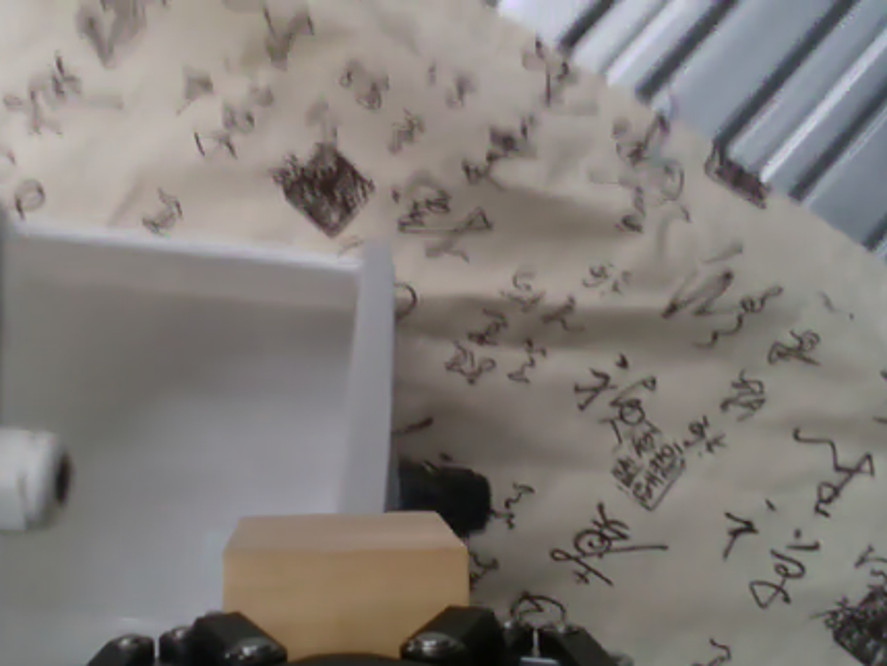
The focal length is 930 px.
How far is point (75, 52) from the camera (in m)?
0.41
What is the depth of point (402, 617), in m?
0.15
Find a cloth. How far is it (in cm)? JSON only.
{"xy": [722, 410], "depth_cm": 41.1}
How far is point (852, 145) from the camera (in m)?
0.43
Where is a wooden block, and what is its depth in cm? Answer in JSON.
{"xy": [342, 580], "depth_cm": 14.9}
